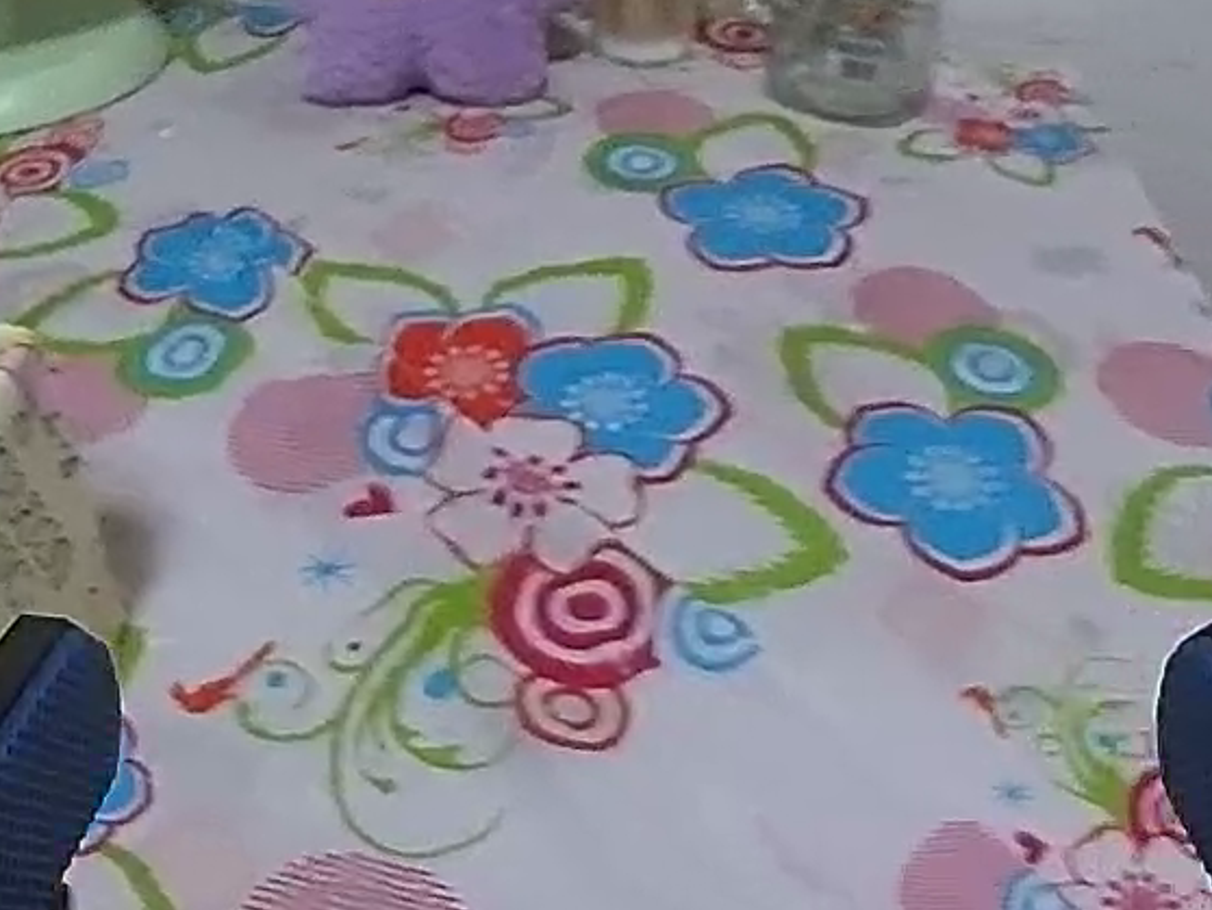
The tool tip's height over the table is 169 millimeters.
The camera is 266 millimeters above the table.
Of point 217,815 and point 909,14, point 909,14 is higher.
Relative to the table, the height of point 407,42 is 33 millimeters.
